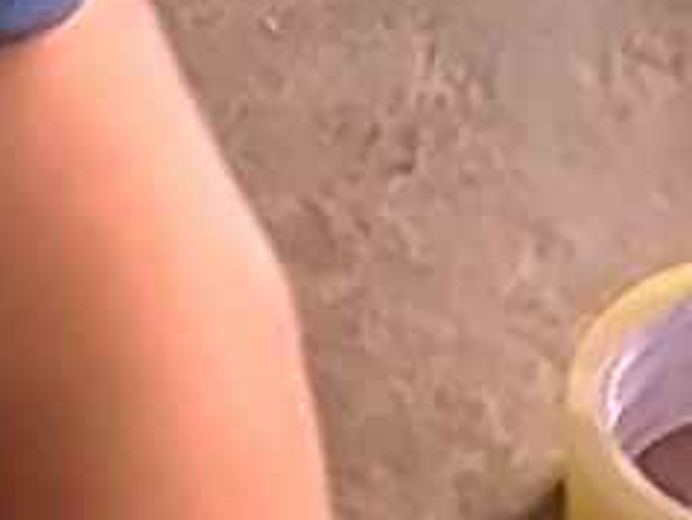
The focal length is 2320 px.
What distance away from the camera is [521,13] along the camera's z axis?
0.717 m

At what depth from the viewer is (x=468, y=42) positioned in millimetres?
710

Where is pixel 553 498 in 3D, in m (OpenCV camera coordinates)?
(0.052, 0.060, 0.585)

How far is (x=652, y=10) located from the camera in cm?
71.8

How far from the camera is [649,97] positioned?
693 mm

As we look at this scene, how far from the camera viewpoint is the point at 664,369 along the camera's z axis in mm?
601

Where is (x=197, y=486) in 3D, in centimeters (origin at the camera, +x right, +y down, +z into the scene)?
(-1.8, 2.7, 27.7)

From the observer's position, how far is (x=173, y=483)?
0.900 ft

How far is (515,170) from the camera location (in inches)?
26.49

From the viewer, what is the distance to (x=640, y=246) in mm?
651

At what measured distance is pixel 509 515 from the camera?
0.591 metres
